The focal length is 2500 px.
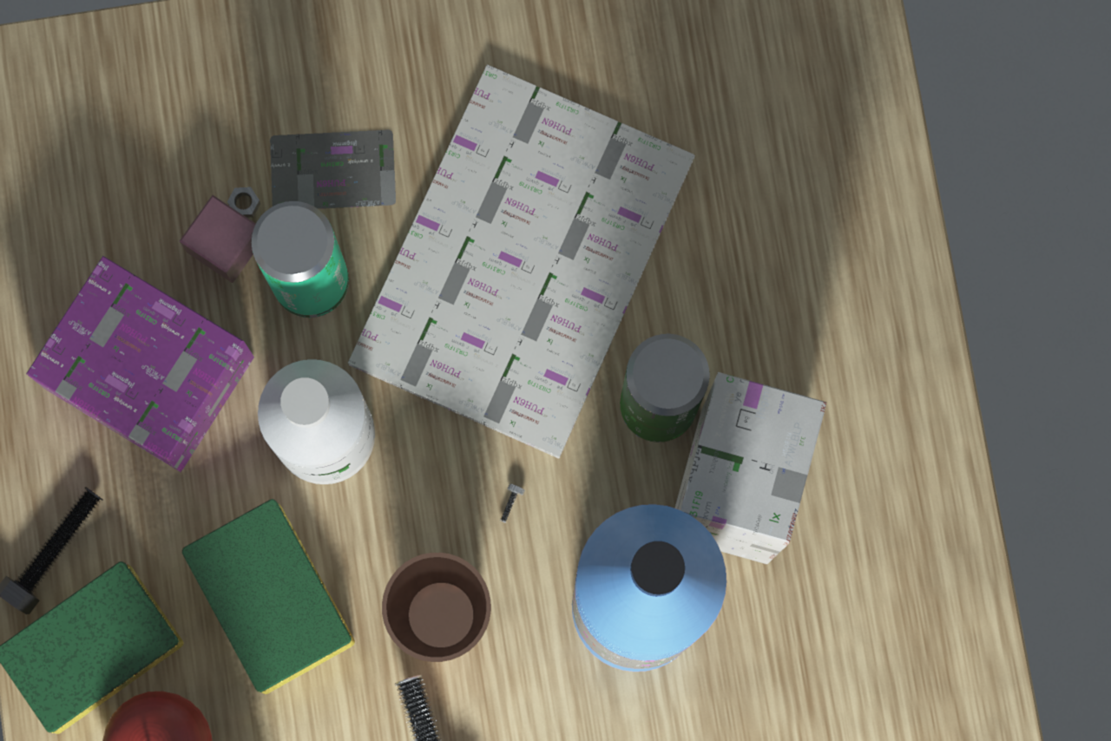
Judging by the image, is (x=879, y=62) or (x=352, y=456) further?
(x=879, y=62)

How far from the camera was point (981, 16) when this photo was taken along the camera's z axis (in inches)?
101.96

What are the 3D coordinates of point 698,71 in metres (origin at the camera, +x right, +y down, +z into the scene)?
(0.100, -0.210, 1.757)

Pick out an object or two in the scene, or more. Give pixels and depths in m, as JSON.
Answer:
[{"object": "cube", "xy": [220, 239], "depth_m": 1.695}, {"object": "card", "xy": [333, 168], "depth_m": 1.742}]

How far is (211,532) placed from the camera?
1.66m

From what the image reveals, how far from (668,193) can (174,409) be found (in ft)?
1.22

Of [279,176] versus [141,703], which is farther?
[279,176]

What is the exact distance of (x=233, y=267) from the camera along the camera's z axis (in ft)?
5.59

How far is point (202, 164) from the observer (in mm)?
1743

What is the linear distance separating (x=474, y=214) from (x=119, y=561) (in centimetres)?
33.8

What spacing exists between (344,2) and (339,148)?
10.7 centimetres

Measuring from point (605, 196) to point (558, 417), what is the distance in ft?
0.52

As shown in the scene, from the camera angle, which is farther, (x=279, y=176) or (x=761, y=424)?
(x=279, y=176)

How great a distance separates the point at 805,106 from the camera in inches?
69.02

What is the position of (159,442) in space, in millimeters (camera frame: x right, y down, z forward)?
(-261, 48, 1644)

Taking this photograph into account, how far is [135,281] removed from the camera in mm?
1661

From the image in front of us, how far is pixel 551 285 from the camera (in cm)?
172.1

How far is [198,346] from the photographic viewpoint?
1.66m
